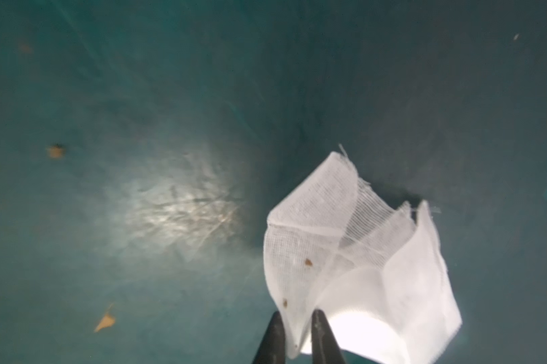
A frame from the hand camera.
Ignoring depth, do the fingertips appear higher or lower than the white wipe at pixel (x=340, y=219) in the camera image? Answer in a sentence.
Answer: The fingertips are lower in the camera image.
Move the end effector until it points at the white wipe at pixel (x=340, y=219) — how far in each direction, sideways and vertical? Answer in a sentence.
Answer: Move 0.021 m right and 0.032 m up.
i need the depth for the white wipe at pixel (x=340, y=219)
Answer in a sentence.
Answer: It's roughly 0.105 m from the lens.
